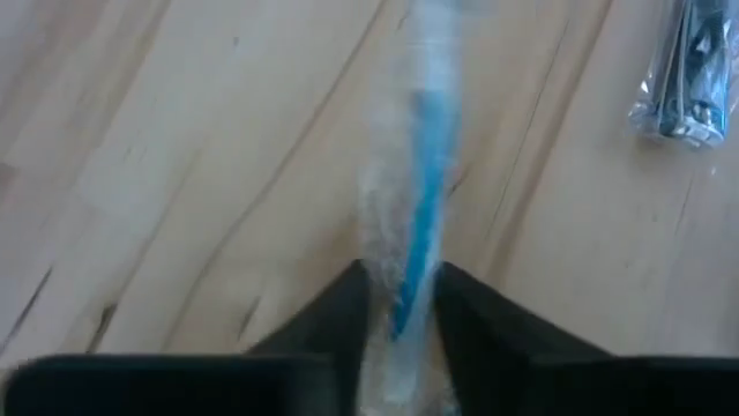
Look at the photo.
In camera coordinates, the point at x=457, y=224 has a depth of 89 mm.
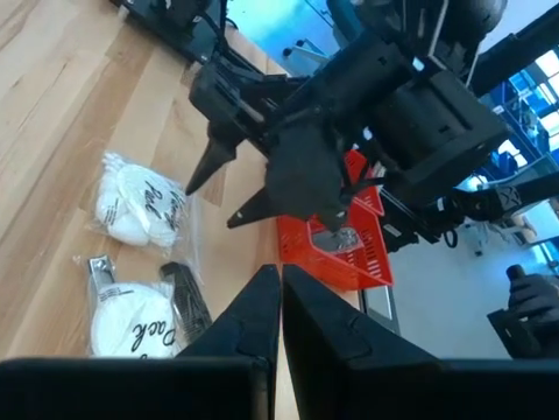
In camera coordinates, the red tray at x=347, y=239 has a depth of 515 mm.
